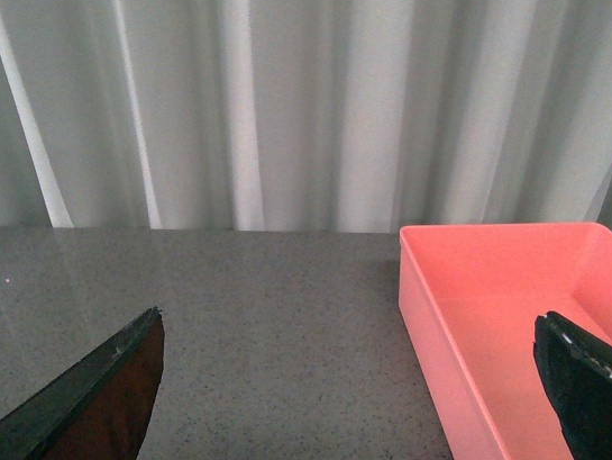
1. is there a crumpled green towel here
No.
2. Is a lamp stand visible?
No.
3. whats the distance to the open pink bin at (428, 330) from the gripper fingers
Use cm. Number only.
34.3
